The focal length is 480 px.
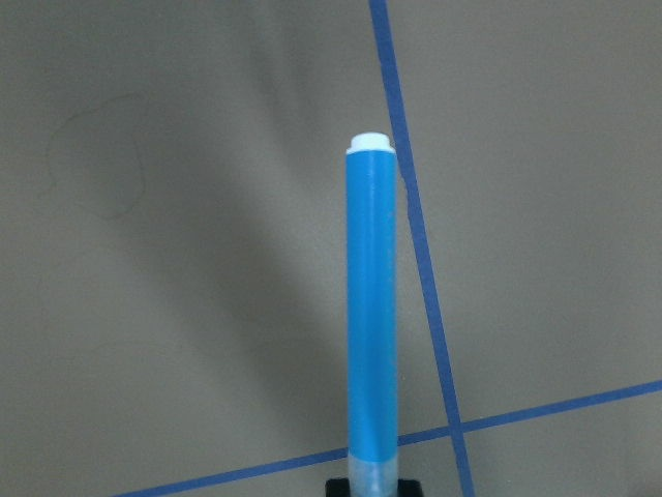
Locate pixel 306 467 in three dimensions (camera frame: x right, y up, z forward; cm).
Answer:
(-2.1, -18.6, 40.2)

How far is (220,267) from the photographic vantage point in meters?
0.337

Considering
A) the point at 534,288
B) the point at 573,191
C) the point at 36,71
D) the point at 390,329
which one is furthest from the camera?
the point at 534,288

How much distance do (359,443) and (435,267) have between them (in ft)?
0.719

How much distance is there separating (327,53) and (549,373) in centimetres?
28.9

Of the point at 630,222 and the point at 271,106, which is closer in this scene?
the point at 271,106

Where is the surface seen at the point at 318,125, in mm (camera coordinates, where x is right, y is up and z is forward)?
(-8, 77, 304)

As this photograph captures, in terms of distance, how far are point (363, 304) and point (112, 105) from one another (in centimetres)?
24.5

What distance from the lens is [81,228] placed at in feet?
1.069

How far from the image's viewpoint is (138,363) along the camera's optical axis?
36.4 centimetres

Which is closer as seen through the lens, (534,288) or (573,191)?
(573,191)

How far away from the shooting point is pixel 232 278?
34.0cm

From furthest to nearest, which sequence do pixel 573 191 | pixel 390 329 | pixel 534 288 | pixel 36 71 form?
pixel 534 288 → pixel 573 191 → pixel 36 71 → pixel 390 329

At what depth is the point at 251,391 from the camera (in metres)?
0.374

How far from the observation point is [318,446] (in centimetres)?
39.4

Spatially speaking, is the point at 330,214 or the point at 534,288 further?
the point at 534,288

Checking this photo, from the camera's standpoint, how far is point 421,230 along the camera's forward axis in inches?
13.00

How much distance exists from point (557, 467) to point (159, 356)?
13.49 inches

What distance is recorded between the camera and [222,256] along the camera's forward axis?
1.097ft

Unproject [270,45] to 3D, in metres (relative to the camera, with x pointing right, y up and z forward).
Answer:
(-0.036, 0.121, 0.287)

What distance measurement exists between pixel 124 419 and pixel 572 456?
0.373 m

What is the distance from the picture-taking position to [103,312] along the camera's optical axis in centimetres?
34.8

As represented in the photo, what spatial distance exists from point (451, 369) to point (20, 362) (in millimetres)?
330
